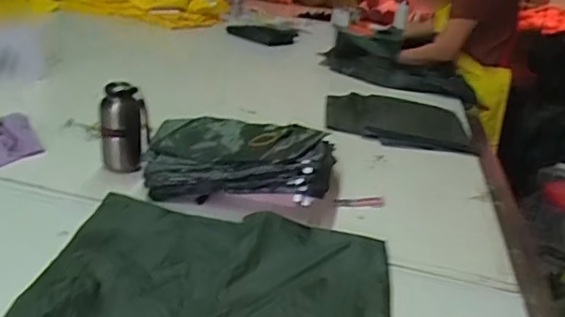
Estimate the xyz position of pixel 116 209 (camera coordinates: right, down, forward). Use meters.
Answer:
(-0.258, 0.079, 0.802)

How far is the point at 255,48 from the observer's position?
2.198 metres

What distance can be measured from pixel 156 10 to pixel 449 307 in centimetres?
220.4

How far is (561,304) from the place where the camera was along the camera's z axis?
1191mm

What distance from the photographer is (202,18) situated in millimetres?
2361

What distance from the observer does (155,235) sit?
0.773m

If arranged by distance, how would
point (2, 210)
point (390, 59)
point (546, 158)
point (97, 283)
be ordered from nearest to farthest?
point (97, 283) → point (2, 210) → point (390, 59) → point (546, 158)

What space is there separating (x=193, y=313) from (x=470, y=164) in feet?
2.613

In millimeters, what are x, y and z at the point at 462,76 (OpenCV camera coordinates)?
(624, -282, 1782)

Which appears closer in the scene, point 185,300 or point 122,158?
point 185,300

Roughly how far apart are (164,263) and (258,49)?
156.4cm

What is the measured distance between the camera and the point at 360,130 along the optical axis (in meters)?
1.266

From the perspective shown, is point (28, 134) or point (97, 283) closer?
point (97, 283)

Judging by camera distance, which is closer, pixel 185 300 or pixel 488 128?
pixel 185 300

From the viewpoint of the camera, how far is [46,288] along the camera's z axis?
630 mm

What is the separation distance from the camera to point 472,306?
0.785 m

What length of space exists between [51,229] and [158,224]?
0.602ft

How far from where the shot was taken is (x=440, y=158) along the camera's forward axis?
1224mm

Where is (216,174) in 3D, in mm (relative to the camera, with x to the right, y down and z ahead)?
(-110, 26, 863)

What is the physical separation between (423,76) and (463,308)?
3.736ft

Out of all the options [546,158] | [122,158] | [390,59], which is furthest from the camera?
[546,158]

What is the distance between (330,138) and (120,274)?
528mm

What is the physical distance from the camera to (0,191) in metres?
0.890
